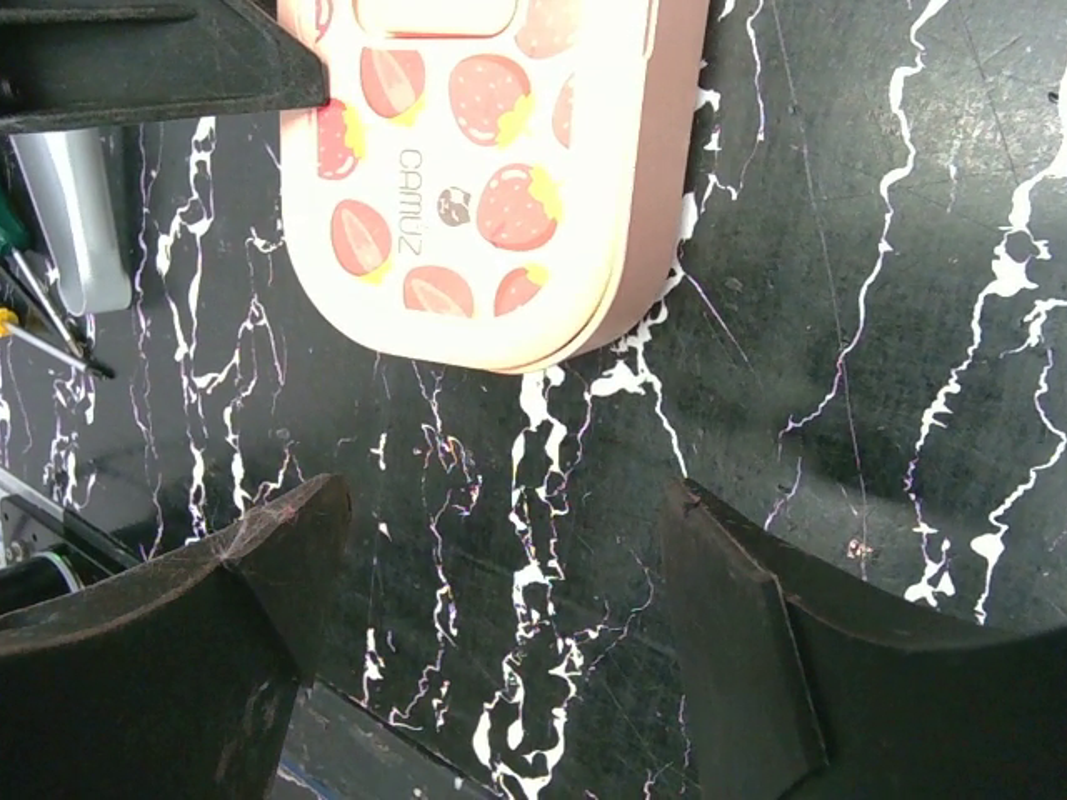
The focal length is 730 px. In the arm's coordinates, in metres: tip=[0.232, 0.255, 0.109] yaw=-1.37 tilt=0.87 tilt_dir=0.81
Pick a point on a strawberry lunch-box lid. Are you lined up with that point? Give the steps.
Strawberry lunch-box lid: at (464, 184)
Where the gripper would land if lowered vertically: (677, 415)
Error right in the picture ~ -0.038 m
Error up in the picture ~ 0.067 m
Picture right, in the arm's axes = (cos(yaw), sin(yaw)) = (cos(-1.37), sin(-1.37)) = (0.199, -0.980)
Picture up, in the arm's axes = (-sin(yaw), cos(yaw)) = (0.980, 0.199)
Move = error right * picture right + error up * picture up = -0.038 * (0.199, -0.980) + 0.067 * (0.980, 0.199) = (0.058, 0.051) m
Goal = tip + move = (0.232, 0.255) + (0.058, 0.051) = (0.290, 0.306) m
Distance to move = sqrt(0.058**2 + 0.051**2) = 0.077 m
Lined up (within 0.02 m)? 0.077 >= 0.02, so no
